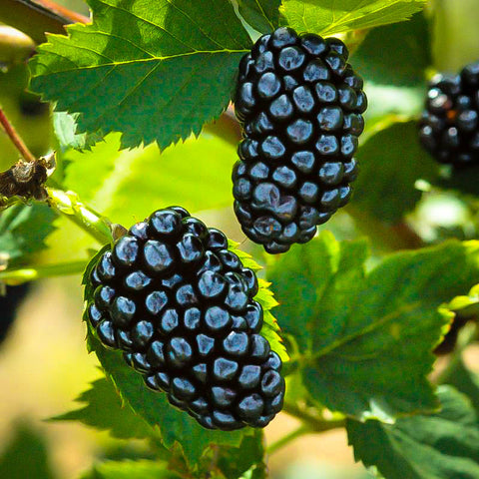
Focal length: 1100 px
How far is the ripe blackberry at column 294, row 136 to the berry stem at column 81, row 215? About 3.4 cm.
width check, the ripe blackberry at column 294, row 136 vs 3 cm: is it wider Nope.
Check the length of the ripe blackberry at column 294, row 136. About 3.1 cm.
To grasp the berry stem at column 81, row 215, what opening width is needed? About 0.3 cm.
